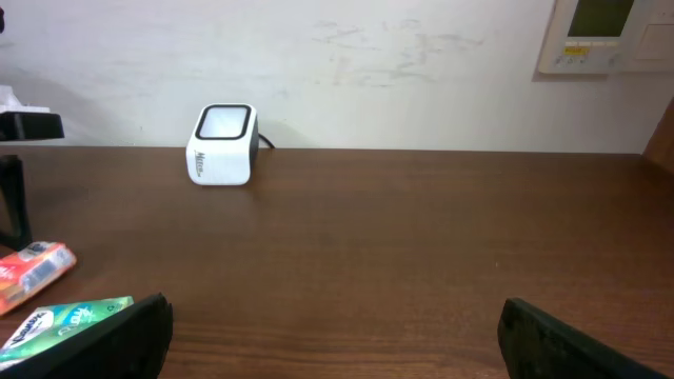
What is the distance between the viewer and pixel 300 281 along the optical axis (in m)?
0.34

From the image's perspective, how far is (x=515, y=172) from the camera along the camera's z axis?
0.55 meters

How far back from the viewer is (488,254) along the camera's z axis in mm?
374

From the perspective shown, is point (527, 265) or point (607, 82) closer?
point (527, 265)

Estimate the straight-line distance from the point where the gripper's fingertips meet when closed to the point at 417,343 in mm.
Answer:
214

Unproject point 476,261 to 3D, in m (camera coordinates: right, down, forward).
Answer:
(0.152, 0.078, 0.363)

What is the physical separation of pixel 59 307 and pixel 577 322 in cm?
43.3

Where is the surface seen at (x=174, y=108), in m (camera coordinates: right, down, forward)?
(-0.279, -0.139, 0.595)

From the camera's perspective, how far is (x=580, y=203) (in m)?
0.47

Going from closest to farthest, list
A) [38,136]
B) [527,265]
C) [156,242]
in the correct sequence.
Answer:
1. [38,136]
2. [527,265]
3. [156,242]

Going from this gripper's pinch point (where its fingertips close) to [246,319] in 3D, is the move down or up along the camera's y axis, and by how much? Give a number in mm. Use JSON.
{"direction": "down", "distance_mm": 79}

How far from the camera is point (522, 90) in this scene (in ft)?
1.86

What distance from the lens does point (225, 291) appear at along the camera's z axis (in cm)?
32.4

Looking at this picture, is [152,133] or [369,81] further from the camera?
[152,133]

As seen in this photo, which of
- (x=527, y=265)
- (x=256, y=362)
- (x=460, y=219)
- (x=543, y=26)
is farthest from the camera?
(x=543, y=26)

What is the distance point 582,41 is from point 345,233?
1.556 ft

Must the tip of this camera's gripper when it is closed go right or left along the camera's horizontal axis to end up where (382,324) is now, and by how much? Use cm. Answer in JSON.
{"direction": "right", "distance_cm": 4.2}

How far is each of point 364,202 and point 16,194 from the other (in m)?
0.36

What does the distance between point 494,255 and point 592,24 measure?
404 mm

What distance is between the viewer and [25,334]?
24.9 centimetres

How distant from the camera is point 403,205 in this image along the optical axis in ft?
1.51

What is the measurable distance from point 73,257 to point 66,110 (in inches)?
15.83

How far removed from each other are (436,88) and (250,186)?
34.3 cm

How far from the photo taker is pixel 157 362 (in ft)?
0.29

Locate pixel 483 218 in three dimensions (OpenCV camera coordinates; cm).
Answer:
(19.2, 3.9, 43.6)

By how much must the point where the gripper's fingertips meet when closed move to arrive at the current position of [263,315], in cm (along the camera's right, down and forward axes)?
(-6.1, 7.7, 20.5)

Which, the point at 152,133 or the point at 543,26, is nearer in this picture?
the point at 543,26
